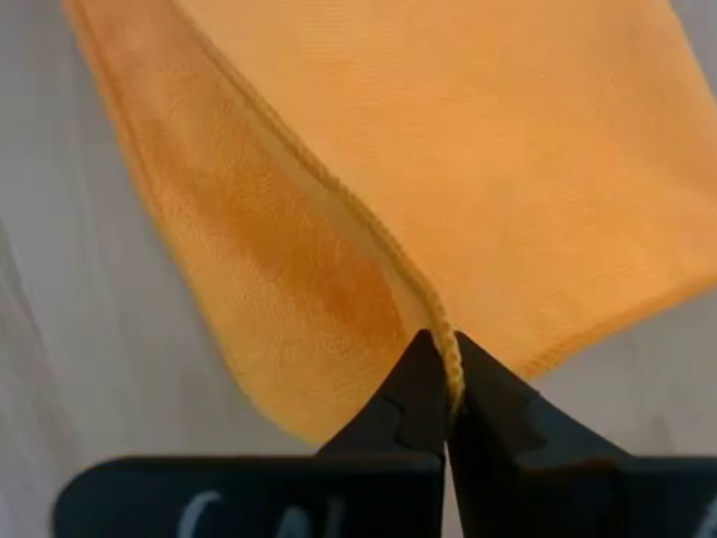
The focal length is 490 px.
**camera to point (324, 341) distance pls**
15.7 cm

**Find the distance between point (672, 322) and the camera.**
17.4 cm

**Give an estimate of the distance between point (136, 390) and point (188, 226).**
5.5 cm

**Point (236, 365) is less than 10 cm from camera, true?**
no

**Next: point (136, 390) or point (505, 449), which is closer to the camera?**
point (505, 449)

